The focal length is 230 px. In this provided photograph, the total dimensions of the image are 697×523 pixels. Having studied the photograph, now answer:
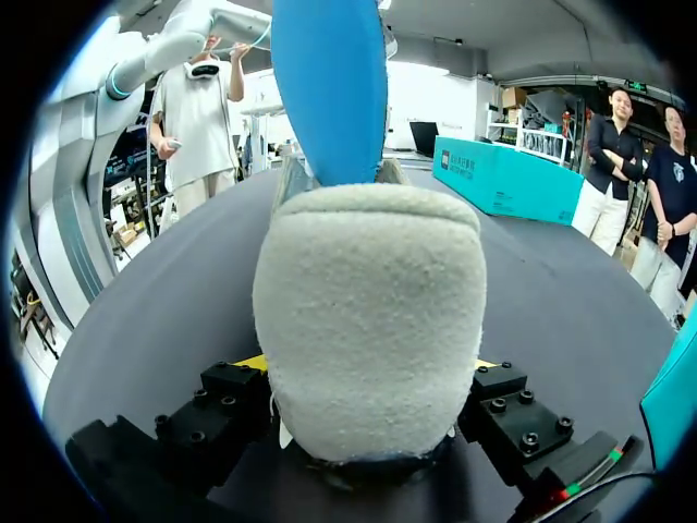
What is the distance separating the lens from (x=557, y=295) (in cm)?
19.4

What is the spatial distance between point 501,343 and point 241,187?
27.55 inches

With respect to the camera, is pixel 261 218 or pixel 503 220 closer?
pixel 261 218

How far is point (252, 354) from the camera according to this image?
0.461 ft

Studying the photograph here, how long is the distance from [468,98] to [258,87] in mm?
3980

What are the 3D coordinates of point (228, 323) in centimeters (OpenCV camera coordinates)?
(-11.5, 4.6, 16.3)

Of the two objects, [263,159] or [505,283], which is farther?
[263,159]

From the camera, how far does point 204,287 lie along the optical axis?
0.200 meters

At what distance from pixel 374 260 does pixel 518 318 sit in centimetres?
19.1

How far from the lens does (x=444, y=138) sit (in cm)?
55.7

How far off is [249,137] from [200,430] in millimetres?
2397

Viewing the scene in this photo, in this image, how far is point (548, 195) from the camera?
36.8 cm

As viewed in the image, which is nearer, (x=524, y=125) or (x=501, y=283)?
(x=501, y=283)

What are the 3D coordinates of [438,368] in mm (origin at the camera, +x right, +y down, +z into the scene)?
(19, 26, 53)

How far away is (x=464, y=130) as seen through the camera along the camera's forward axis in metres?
3.543

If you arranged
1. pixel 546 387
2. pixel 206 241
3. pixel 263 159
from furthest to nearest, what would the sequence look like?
pixel 263 159
pixel 206 241
pixel 546 387

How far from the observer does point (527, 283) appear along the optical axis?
0.214m

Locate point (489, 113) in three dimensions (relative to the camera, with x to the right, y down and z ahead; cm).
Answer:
(256.3, -319.6, 342.3)

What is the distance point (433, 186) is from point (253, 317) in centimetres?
54.0

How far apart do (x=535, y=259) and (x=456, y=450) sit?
27.9 centimetres

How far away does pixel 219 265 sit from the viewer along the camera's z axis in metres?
0.234

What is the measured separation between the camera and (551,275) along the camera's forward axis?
22.9 centimetres

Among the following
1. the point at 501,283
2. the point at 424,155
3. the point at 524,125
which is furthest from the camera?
the point at 524,125
